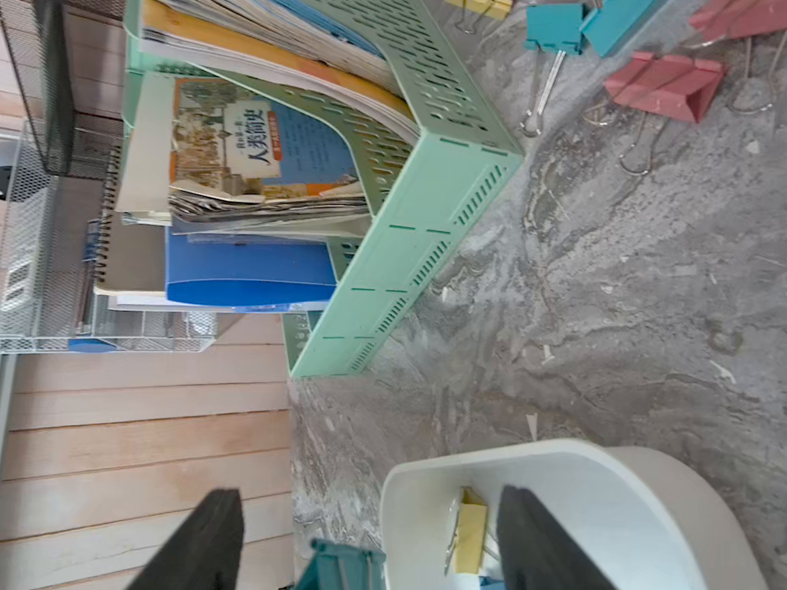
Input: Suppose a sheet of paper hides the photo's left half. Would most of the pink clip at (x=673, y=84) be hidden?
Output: no
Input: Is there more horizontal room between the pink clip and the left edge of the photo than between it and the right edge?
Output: yes
